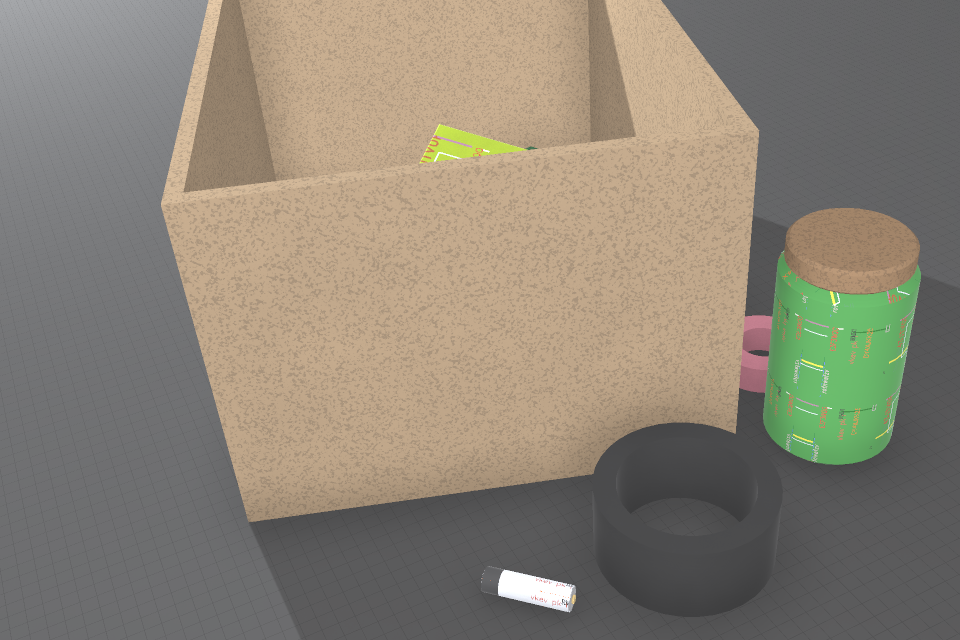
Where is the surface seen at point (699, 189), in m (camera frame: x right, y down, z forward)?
(0.114, -0.068, 0.576)

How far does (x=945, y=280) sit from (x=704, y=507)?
0.998ft

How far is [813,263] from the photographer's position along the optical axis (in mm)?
602

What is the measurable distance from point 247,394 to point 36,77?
83.3 centimetres

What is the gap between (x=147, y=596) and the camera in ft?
2.065

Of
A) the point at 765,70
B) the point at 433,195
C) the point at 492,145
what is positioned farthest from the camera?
the point at 765,70

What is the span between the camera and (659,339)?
24.76 inches

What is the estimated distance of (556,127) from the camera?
0.977 metres

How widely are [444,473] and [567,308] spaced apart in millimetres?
134

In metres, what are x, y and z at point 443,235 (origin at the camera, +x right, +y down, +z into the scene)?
(-0.019, -0.044, 0.573)

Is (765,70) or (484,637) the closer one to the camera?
(484,637)

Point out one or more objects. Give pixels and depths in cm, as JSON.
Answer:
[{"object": "battery", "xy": [528, 588], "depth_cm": 59.7}]

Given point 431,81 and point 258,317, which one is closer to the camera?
point 258,317

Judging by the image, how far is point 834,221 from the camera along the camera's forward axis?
2.081 feet

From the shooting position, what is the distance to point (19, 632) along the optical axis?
61.5 cm

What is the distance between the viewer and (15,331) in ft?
2.816

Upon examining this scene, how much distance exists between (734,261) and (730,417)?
11.2cm

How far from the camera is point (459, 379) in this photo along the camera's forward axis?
2.061ft
